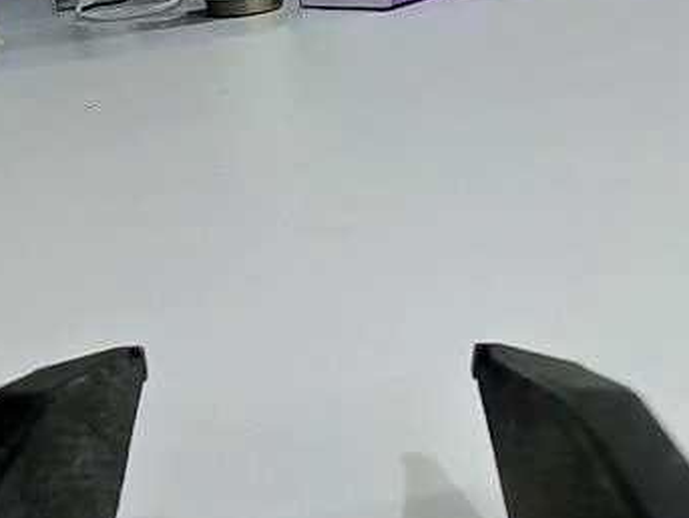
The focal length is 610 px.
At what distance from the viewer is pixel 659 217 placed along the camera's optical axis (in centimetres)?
18.9

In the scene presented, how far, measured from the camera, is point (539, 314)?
0.155 meters

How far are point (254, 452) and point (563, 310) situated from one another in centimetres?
8.6

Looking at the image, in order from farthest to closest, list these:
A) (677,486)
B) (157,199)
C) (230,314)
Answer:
(157,199) → (230,314) → (677,486)

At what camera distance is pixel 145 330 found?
6.40 inches

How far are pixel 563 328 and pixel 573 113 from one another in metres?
0.151

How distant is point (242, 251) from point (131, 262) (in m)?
0.035

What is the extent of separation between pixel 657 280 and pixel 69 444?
0.483ft

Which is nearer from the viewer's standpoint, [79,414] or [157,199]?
[79,414]

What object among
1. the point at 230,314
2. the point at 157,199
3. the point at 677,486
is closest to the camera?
the point at 677,486

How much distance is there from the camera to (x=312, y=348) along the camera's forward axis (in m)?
0.149

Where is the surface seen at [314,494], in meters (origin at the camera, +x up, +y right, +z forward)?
(-0.045, -0.006, 0.111)

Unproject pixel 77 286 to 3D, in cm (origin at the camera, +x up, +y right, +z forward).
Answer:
(-0.8, -8.2, 18.5)

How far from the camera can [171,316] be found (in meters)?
0.167

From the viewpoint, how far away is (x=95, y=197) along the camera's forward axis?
23.9 cm

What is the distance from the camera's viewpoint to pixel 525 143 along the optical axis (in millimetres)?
247

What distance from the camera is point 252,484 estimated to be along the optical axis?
0.115 metres

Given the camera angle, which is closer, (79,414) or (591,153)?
(79,414)

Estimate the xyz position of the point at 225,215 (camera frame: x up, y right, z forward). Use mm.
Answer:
(15, -42, 216)

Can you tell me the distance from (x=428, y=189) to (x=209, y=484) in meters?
0.137

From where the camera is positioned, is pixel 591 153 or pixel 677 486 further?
pixel 591 153

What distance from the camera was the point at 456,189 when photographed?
21.8cm
